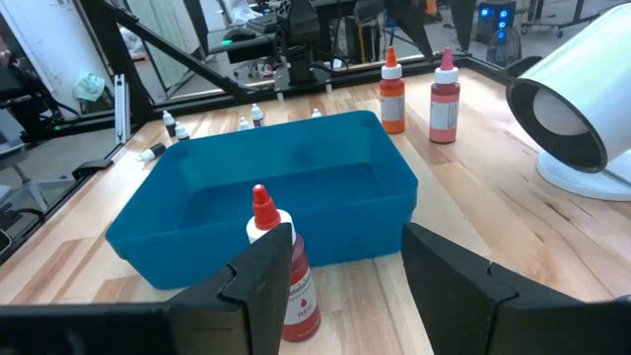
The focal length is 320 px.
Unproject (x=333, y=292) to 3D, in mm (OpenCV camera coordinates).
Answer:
(16, 91, 258)

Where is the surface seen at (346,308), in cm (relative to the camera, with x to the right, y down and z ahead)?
(2.5, 9.8, 24.4)

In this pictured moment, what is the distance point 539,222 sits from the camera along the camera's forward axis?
0.944 feet

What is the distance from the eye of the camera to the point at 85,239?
374mm

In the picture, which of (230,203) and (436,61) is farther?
(436,61)

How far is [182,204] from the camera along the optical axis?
1.268ft

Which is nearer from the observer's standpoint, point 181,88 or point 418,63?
point 418,63

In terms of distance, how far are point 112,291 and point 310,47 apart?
0.56 metres

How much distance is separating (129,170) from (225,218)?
25.9 centimetres

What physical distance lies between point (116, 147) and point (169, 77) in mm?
3336

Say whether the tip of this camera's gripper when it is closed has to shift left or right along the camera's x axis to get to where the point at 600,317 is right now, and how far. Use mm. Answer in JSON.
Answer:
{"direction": "right", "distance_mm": 25}

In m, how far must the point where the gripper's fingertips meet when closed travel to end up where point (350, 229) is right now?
0.15

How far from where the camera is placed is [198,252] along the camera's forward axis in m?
0.26

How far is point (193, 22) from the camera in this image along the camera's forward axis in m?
3.96

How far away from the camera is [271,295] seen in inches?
3.02

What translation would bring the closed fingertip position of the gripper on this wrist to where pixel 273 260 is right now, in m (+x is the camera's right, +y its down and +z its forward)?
(-0.020, 0.001, -0.031)

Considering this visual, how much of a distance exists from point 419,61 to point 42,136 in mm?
860

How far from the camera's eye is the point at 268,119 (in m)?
0.62

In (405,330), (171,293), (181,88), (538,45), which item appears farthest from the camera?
(181,88)

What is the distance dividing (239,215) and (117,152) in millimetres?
375

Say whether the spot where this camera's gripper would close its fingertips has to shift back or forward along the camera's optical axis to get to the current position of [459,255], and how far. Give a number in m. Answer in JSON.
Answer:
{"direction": "back", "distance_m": 0.030}

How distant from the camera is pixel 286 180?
412 mm

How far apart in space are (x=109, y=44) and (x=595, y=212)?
80.2cm

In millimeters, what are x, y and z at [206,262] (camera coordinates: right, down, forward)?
(-92, 71, 273)

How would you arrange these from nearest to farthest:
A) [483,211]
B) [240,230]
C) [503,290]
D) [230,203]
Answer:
[503,290], [240,230], [483,211], [230,203]

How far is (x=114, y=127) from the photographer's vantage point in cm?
64.2

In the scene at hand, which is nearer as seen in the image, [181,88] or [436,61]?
[436,61]
